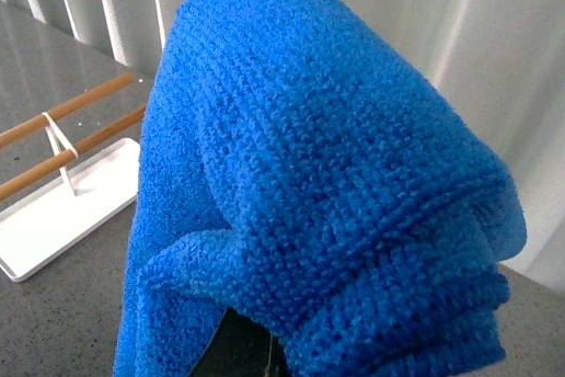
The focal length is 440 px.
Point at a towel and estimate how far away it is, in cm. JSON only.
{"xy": [329, 200], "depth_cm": 6.6}
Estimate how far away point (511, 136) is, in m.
0.486
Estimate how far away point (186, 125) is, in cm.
9.6
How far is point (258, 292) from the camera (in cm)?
6.6
